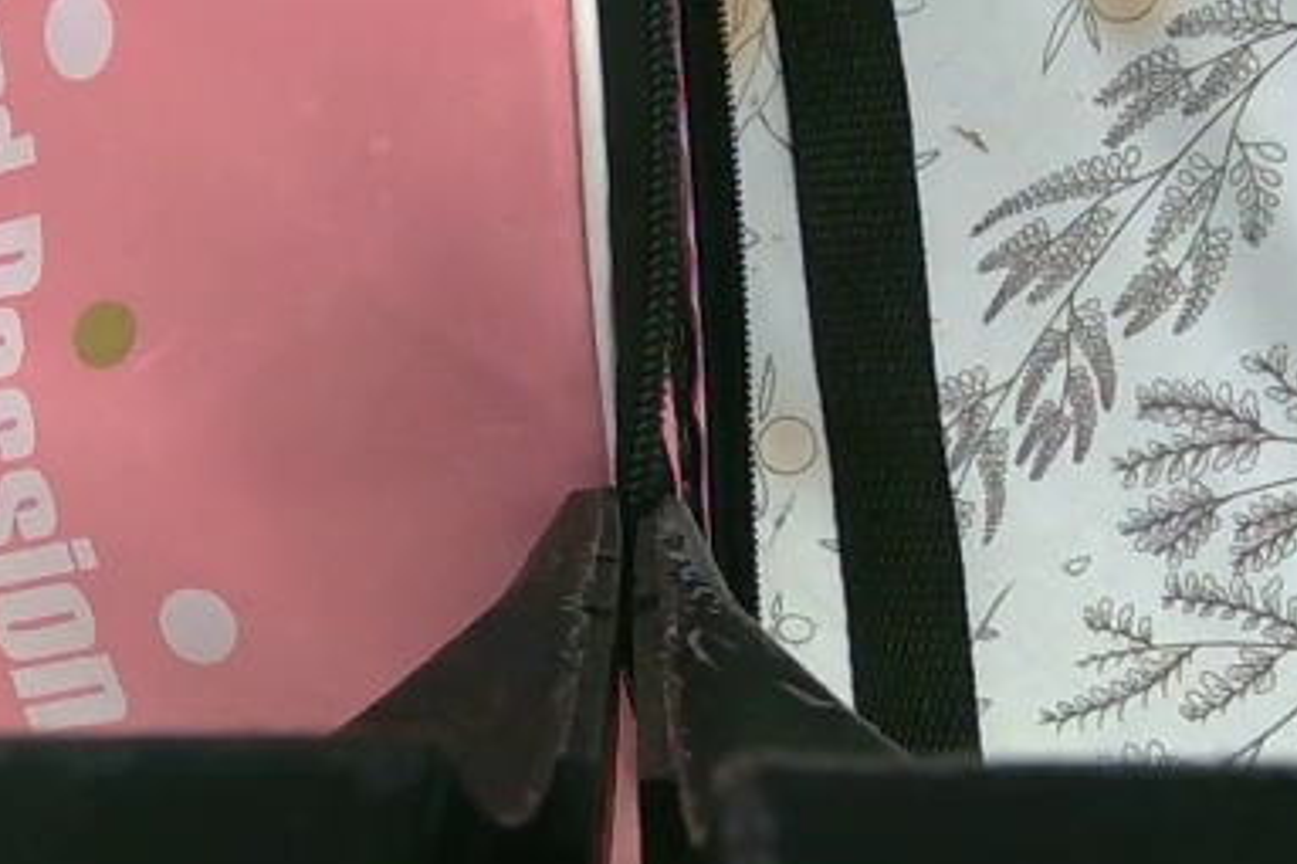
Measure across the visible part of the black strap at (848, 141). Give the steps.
True size ≈ 1.8 cm
Edges: (793, 148), (907, 134)
Size in the image = √((907 - 793)² + (148 - 134)²) = 115 px
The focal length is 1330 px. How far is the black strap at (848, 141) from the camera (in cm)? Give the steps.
Distance = focal length · true size / size in the image = 1330 · 1.8 / 115 = 20.8 cm
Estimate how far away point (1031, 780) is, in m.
0.033
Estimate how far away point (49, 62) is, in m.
0.171
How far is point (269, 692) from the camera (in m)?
0.165
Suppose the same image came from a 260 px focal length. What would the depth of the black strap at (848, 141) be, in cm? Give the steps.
Distance = focal length · true size / size in the image = 260 · 1.8 / 115 = 4.1 cm
